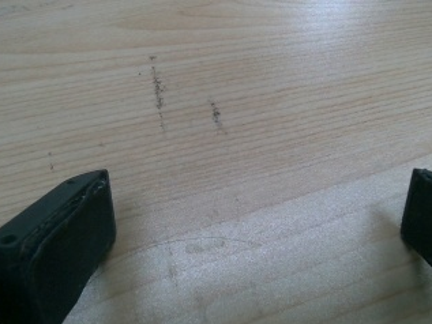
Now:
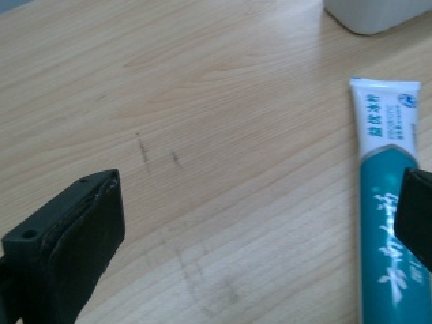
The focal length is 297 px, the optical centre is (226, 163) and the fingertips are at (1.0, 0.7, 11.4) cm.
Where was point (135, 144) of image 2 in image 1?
[145, 75]
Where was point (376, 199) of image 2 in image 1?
out of view
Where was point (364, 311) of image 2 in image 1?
out of view
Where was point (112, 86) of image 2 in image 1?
out of view
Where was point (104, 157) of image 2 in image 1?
[84, 84]
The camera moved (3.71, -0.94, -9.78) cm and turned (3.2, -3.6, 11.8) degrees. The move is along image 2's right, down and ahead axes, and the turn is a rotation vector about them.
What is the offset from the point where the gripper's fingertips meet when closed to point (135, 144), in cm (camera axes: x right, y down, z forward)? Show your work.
Same point in image 1: (145, 75)
Lens distortion: small
With the camera's turn undone = (145, 75) rotated by (-3.2, 3.6, -11.8) degrees = (152, 110)
Parallax in y = 110 − 144 = -34 px
Pixels from centre = 110 − 163 = -53 px
Depth = (focal length × move down − pixels from centre × move ahead) ÷ parallax = (297 × (-0.94) − (-53) × (-9.78)) ÷ (-34) = (-279.18 − 518.34) ÷ (-34) = -797.52 ÷ (-34) = 23.5 cm
Right of the camera = (x − centre x) × depth ÷ focal length = (135 − 226) × 23.5 ÷ 297 = -7.2 cm
Down from the camera = (y − centre y) × depth ÷ focal length = (144 − 163) × 23.5 ÷ 297 = -1.5 cm
From the fingertips = (right, down, depth) − fingertips = (-7.2, -1.5, 23.5) − (1.0, 0.7, 11.4) = (-8.2, -2.2, 12.1) cm
Between the fingers? no
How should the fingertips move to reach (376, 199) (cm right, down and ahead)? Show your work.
Same point in image 1: out of view, so can't triangulate
Depth ≈ 15.7 cm
Right of the camera = (x − centre x) × depth ÷ focal length = (376 − 226) × 15.7 ÷ 297 = 7.9 cm
Down from the camera = (y − centre y) × depth ÷ focal length = (199 − 163) × 15.7 ÷ 297 = 1.9 cm
From the fingertips = (right, down, depth) − fingertips = (7.9, 1.9, 15.7) − (1.0, 0.7, 11.4) = (6.9, 1.2, 4.3) cm
Between the fingers? no
